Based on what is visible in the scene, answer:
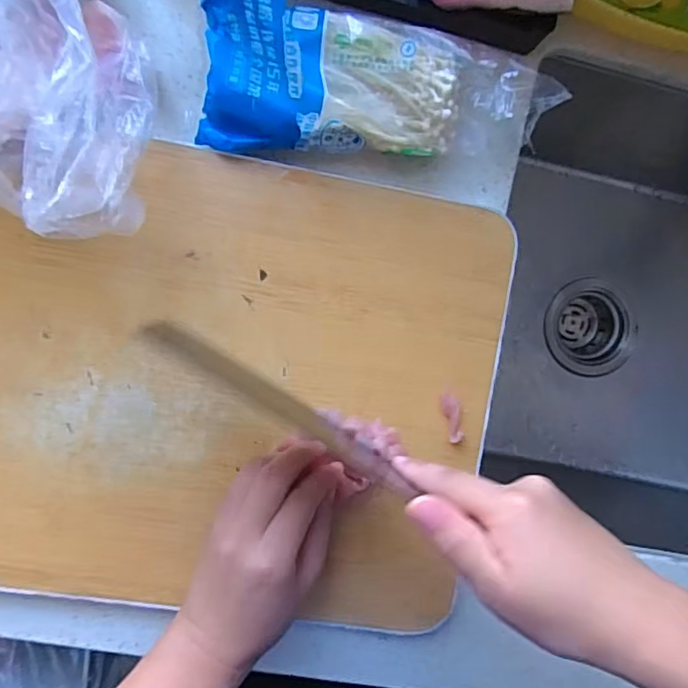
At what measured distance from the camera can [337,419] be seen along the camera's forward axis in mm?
353

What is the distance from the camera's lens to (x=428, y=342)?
15.82 inches

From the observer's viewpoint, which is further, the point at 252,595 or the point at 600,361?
the point at 600,361

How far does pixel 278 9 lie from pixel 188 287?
17.7 centimetres

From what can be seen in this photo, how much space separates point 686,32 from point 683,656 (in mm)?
375

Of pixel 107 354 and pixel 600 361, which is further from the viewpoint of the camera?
pixel 600 361

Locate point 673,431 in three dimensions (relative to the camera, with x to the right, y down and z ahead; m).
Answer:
(0.401, 0.106, 0.696)

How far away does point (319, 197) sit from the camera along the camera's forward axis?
38.9cm

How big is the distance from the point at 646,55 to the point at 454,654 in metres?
0.458

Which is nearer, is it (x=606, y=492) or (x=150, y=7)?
(x=150, y=7)

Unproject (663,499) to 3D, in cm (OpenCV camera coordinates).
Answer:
(36.8, 17.9, 66.4)

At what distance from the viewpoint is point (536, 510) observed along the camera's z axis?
0.893ft

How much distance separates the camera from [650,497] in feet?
2.200

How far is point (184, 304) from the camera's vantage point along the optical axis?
38.7 cm

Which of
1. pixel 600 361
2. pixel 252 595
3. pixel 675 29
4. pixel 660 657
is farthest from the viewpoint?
pixel 600 361

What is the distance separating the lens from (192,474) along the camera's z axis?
0.397 metres

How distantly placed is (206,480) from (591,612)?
243 millimetres

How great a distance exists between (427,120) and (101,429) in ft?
0.941

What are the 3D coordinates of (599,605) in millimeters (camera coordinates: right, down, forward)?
(112, 113, 256)

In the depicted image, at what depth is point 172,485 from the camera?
39.8cm

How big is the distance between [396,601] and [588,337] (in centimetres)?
42.0

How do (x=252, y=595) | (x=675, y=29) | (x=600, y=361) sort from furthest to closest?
(x=600, y=361) → (x=675, y=29) → (x=252, y=595)

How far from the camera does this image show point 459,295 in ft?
1.315
